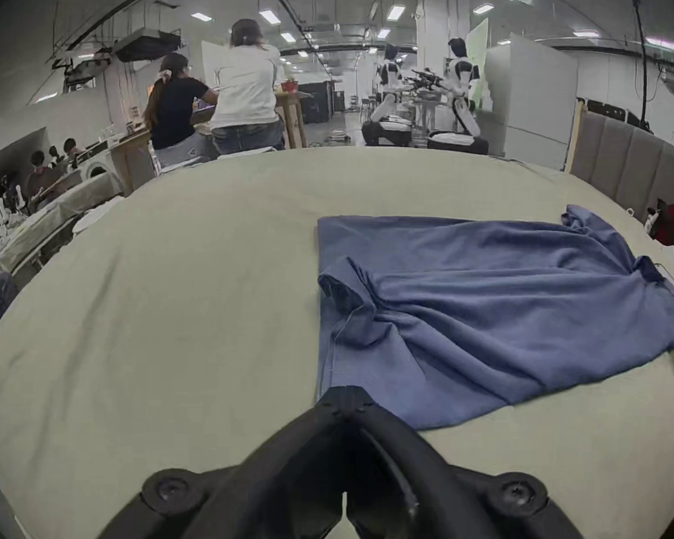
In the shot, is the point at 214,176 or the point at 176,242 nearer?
the point at 176,242

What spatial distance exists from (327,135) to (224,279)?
4739 millimetres

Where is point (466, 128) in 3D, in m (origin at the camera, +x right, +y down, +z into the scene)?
(1.479, -1.655, 2.357)

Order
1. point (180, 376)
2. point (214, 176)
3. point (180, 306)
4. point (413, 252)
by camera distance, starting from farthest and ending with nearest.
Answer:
point (214, 176) → point (413, 252) → point (180, 306) → point (180, 376)

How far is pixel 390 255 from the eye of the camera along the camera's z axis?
28.7 cm

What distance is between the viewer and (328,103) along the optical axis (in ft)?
19.388

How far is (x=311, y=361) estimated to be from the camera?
185 mm

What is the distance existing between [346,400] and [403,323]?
115mm

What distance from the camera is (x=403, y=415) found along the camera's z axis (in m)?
0.134

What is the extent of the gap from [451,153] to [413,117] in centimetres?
360.0

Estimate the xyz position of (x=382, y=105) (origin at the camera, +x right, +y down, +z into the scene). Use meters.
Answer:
(0.628, -2.328, 3.028)

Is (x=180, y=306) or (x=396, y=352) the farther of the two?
(x=180, y=306)

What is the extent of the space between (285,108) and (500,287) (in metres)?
1.734

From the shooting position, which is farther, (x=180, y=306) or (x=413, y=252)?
(x=413, y=252)

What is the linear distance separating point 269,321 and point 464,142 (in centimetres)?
293.9

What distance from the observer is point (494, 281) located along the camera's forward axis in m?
0.220

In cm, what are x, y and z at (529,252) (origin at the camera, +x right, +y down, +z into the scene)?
(26.1, -2.7, 27.3)

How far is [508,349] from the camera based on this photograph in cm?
15.8

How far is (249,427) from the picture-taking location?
14.3cm

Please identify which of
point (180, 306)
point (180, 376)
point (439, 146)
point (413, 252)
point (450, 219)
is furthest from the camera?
point (439, 146)

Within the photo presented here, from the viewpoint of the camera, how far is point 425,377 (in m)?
0.157

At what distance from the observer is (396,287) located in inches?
8.87

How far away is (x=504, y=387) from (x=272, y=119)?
1.413 m
